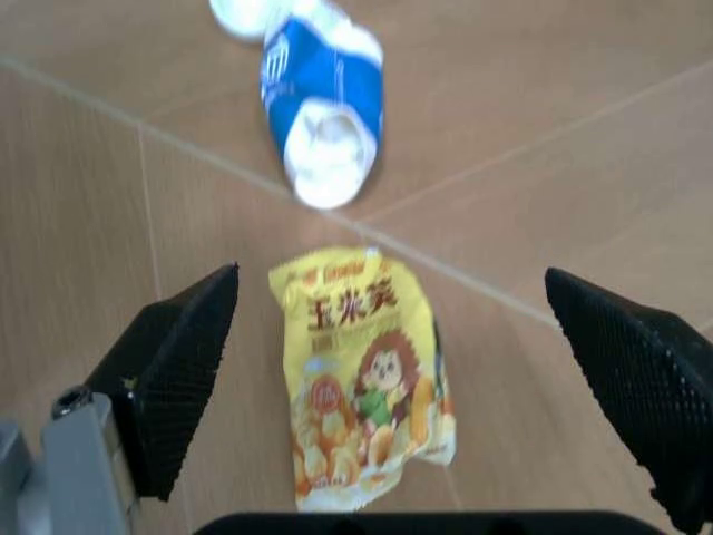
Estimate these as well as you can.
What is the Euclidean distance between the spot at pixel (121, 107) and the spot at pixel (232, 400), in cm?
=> 23.9
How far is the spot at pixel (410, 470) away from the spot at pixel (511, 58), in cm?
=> 29.0
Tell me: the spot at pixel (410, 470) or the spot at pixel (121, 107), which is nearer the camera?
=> spot at pixel (410, 470)
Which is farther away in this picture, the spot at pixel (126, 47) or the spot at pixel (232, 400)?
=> spot at pixel (126, 47)
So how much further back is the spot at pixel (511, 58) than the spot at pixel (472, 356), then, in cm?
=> 9.2
